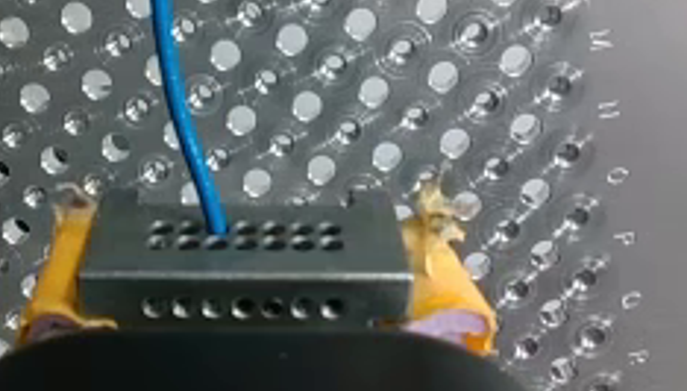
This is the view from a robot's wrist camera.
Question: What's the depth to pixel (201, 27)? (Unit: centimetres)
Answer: 25.2 centimetres

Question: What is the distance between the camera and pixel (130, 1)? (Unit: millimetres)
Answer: 250 millimetres

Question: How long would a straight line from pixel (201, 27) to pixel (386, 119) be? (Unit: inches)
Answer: 2.4 inches

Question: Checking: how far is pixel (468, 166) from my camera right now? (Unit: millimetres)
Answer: 267 millimetres

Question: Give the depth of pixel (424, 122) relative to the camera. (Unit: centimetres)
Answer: 26.3 centimetres

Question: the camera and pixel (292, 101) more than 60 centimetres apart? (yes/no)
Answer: No

